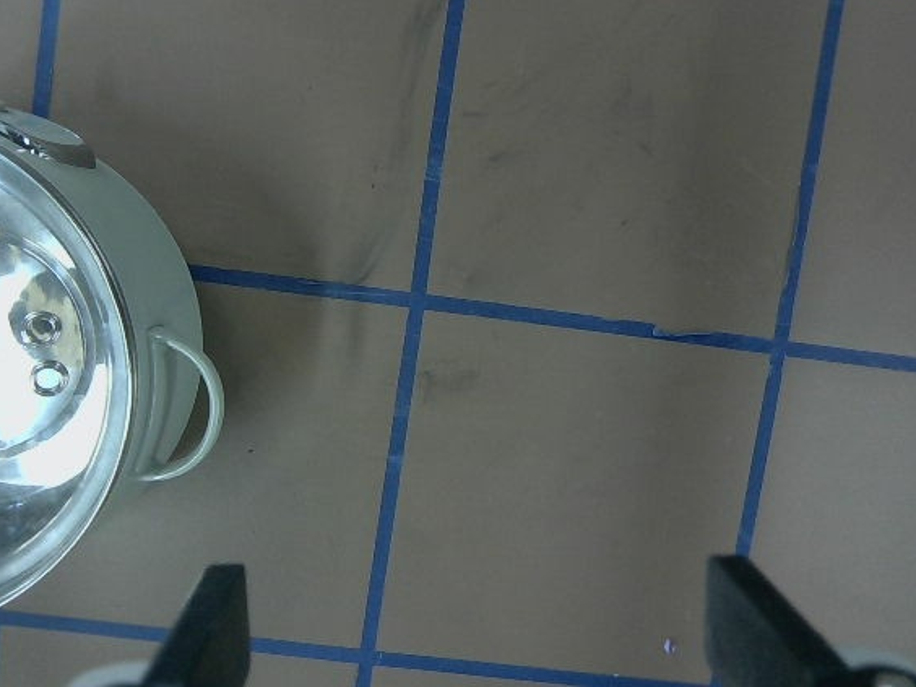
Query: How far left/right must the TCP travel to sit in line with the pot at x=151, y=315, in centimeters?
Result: 13.9 cm to the left
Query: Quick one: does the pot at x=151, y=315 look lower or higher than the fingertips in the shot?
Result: higher
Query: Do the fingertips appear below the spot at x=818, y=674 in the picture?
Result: no
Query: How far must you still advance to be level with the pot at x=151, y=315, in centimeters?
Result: 20.6 cm
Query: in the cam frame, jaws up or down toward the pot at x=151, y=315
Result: up
